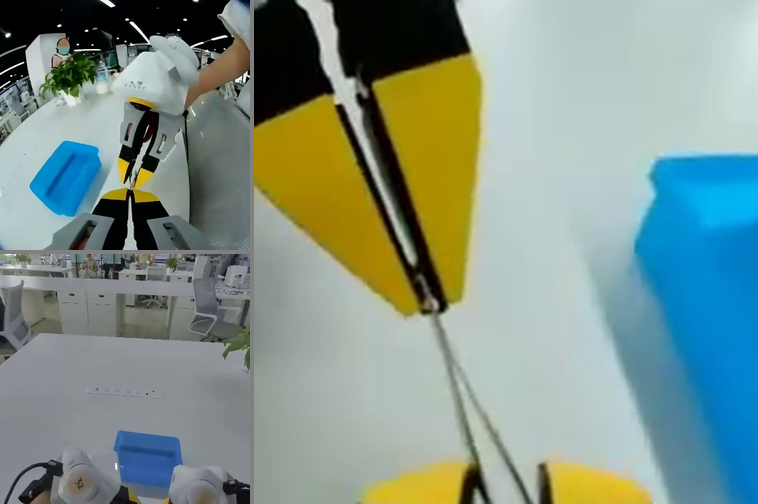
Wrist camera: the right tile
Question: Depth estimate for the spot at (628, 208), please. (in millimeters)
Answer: 248mm from the camera.

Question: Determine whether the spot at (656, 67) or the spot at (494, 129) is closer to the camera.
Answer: The spot at (494, 129).

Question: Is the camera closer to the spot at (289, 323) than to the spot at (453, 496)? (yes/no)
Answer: no

